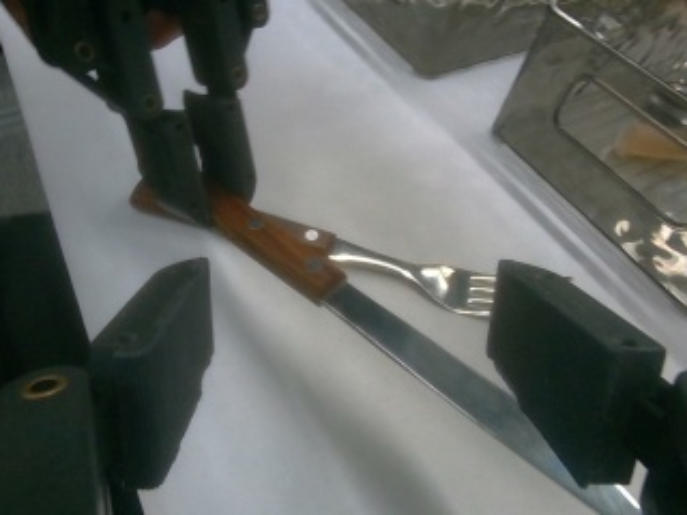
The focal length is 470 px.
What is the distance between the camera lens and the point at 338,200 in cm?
24.1

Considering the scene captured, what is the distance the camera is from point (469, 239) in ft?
0.79

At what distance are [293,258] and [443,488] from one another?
0.325 ft

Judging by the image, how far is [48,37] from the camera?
121 mm

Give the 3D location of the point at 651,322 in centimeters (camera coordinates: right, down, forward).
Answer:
(14.2, 3.0, 22.6)

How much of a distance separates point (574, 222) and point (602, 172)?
3.0 centimetres

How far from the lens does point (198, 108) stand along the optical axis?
16.6cm

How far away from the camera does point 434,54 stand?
30.2 centimetres

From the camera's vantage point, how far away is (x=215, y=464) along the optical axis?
0.527 ft

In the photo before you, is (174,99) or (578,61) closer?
(578,61)

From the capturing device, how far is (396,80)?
1.014 feet

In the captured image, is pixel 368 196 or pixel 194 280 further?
pixel 368 196

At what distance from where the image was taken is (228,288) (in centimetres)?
20.2

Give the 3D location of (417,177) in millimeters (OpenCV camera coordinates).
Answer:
(40, -44, 260)

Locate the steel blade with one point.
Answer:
(434,372)

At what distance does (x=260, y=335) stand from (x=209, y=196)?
0.06 metres

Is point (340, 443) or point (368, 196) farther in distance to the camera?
point (368, 196)

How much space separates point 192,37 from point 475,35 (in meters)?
0.21
